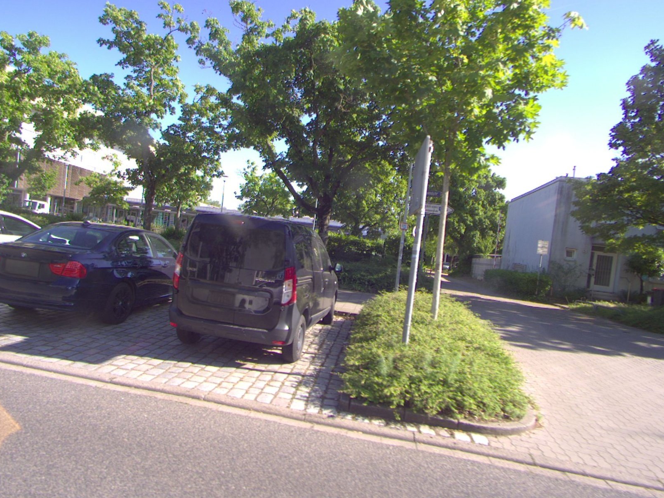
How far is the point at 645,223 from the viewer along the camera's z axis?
18354 millimetres

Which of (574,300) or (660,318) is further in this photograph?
(574,300)

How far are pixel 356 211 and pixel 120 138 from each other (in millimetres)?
17511

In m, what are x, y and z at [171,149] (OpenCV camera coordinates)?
(-7.25, -4.34, 18.37)

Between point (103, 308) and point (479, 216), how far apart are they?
4169 cm

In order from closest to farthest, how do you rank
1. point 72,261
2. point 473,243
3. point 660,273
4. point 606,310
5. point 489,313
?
point 72,261
point 489,313
point 606,310
point 660,273
point 473,243

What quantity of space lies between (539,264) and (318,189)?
53.4 ft

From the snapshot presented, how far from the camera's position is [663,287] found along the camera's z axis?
72.2 feet

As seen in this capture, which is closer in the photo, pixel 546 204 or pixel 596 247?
pixel 596 247

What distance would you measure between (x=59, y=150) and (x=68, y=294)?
59.6ft

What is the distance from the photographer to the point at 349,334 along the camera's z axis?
7578 mm

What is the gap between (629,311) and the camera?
1726cm

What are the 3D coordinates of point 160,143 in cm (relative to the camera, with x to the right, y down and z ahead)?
(-729, -429, 1723)

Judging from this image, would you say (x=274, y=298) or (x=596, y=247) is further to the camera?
(x=596, y=247)

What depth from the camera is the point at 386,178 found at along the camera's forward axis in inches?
618

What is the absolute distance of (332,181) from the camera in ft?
47.6

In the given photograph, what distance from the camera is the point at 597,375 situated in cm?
661

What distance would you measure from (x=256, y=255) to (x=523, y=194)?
2830cm

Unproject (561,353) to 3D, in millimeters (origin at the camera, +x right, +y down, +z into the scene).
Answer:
(4338, 1900, 7847)

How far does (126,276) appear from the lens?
607 centimetres

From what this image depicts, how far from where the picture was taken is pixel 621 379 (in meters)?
6.57

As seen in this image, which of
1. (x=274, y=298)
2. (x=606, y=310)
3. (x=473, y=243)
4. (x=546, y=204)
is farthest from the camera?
(x=473, y=243)

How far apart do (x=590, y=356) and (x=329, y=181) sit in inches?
367
